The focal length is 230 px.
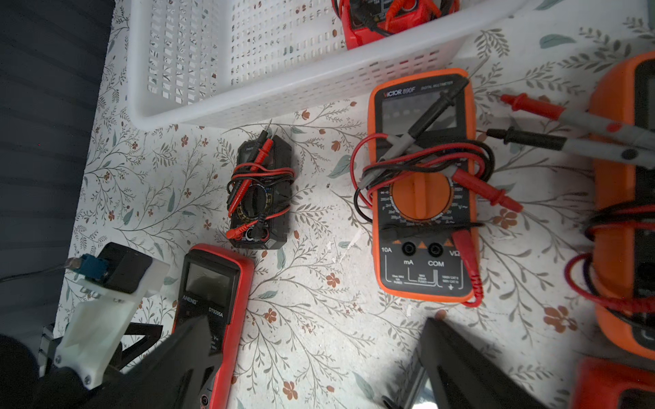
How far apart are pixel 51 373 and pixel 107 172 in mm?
382

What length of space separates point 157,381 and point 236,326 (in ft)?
0.761

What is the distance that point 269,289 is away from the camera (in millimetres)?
280

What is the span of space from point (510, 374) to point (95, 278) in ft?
1.138

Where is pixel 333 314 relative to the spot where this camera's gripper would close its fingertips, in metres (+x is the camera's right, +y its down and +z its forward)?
(0.016, 0.063, 0.150)

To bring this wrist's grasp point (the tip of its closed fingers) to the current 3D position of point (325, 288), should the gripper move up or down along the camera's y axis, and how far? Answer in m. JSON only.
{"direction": "down", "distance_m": 0.038}

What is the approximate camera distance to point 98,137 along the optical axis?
1.532 ft

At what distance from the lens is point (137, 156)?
0.409m

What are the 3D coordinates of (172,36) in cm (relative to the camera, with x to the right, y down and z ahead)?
(-18.7, -19.7, 29.4)

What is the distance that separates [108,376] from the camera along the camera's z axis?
0.581ft

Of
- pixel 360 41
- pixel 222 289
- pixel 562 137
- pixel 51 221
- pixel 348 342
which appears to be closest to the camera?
pixel 562 137

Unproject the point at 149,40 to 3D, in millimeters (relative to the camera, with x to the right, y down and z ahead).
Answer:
(-200, -178, 272)

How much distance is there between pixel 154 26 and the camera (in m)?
0.277

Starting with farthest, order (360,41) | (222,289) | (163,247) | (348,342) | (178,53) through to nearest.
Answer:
(163,247), (178,53), (222,289), (348,342), (360,41)

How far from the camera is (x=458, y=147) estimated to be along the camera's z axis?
0.568 feet

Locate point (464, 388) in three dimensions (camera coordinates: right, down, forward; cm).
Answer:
(4.6, 5.5, 7.2)

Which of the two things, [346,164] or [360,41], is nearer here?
[360,41]

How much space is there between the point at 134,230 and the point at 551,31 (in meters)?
0.579

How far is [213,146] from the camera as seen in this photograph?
0.342 metres

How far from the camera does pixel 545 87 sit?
0.199 metres

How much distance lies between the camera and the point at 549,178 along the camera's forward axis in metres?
0.191

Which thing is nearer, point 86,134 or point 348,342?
point 348,342

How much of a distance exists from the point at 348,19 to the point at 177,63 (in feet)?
0.747

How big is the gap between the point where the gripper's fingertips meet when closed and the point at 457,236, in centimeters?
12.8

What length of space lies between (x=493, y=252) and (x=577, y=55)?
170 millimetres

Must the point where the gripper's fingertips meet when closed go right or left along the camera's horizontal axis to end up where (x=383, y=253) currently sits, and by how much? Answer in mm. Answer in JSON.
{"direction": "right", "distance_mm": 56}

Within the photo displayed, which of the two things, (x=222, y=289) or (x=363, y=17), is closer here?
(x=363, y=17)
